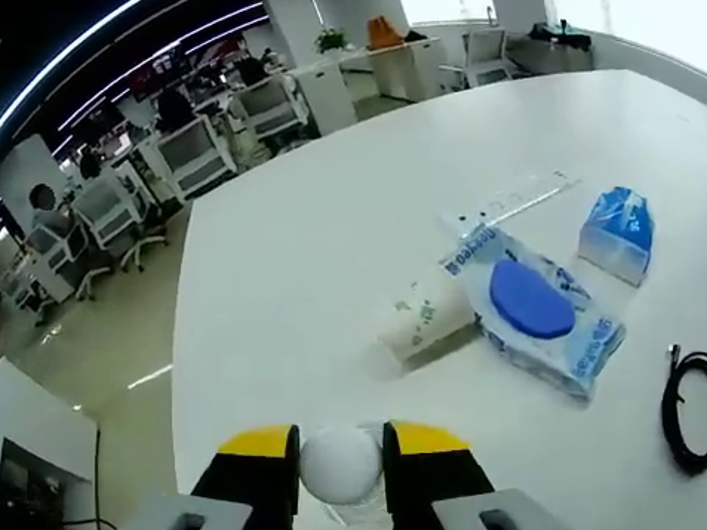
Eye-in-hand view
Q1. How far should the jaws open to grab the paper roll (mm)?
A1. 53 mm

Q2. In the real world, how long is the paper roll (mm)?
A2. 89 mm

Q3. Along the viewing direction, how far away is the paper roll (mm)?
A3. 280 mm

